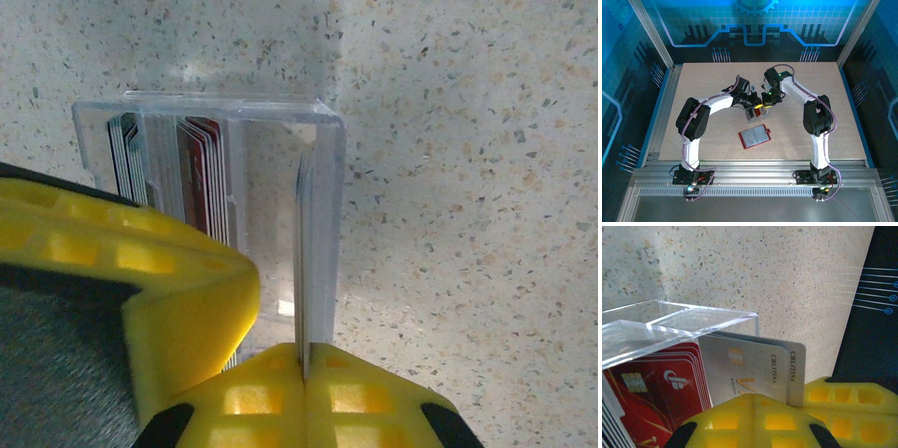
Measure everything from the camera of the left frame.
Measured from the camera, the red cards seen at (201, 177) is 0.159 meters away.
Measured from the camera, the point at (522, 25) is 0.116 meters away.
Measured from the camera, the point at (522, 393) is 0.160 meters away.
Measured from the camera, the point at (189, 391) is 0.067 meters away.
